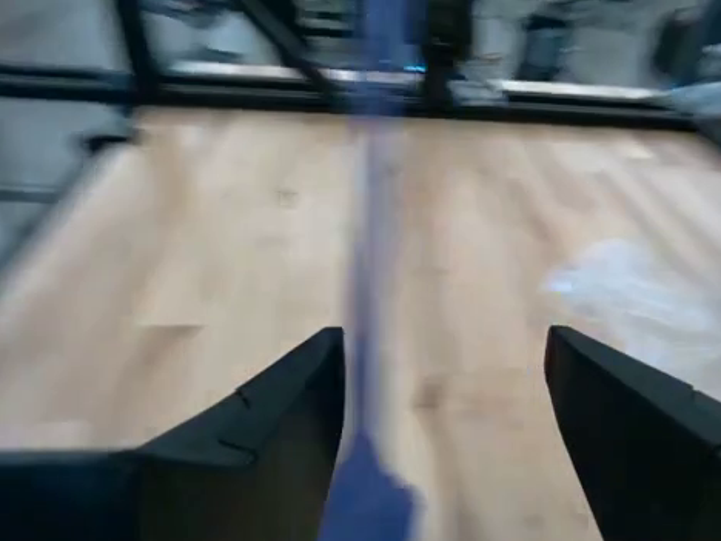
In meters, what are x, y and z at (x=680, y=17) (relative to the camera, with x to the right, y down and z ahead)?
(2.101, -1.662, 3.091)

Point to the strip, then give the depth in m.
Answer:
(370, 259), 0.402 m

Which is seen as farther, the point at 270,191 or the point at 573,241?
the point at 270,191

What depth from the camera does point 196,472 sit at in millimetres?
46

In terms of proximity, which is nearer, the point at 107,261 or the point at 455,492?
the point at 455,492

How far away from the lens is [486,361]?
31.8cm

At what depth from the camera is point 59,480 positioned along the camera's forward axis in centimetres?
3.6

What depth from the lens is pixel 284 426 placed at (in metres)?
0.067

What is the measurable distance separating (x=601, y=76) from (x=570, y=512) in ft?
12.074

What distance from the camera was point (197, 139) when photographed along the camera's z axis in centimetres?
56.6

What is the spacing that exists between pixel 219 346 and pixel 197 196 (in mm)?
194

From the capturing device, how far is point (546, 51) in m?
2.382

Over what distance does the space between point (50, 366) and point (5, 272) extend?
112mm

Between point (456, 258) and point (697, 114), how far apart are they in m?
0.523

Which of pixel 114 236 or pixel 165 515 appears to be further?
pixel 114 236

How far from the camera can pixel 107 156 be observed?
52.3cm

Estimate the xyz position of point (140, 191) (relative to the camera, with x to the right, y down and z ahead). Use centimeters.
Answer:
(-19.8, -7.2, 47.1)

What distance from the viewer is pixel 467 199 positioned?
486mm
